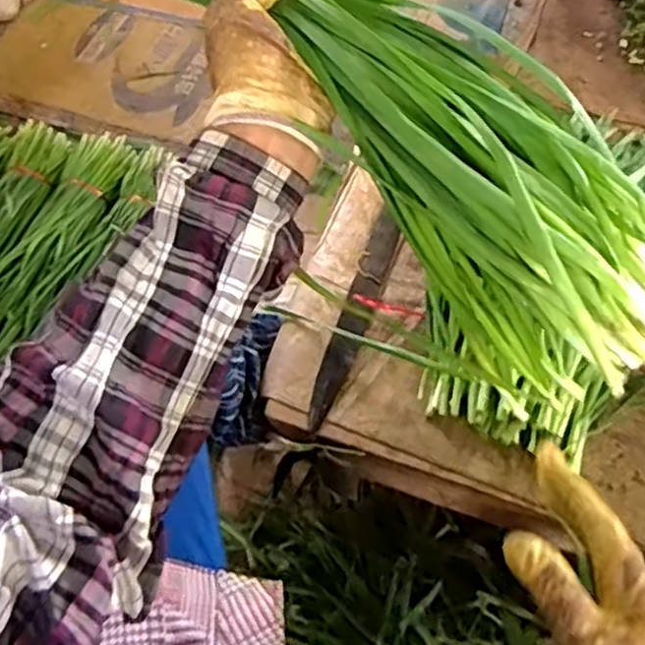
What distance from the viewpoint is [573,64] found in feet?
3.88

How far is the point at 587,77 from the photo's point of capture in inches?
46.06

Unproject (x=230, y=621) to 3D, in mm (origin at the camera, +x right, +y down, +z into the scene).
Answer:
(-58, 180, 483)

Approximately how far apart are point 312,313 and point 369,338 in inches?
2.57

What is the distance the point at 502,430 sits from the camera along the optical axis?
2.066ft

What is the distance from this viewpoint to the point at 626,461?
637 mm

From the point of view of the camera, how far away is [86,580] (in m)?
0.30

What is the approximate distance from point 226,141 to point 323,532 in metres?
0.54

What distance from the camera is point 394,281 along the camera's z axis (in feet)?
2.38

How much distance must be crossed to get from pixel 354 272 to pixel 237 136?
1.334 ft

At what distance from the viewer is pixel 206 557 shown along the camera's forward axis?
0.51 m

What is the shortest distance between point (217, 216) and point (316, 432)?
0.37 m

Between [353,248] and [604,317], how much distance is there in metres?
0.42

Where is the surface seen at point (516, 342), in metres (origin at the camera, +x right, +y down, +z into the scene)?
(0.098, 0.007, 0.368)

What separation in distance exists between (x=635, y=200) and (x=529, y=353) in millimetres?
93

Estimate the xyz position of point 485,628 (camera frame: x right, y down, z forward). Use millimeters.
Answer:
(145, 263, 698)

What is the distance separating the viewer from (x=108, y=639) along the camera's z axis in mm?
424

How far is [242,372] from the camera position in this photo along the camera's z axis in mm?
607
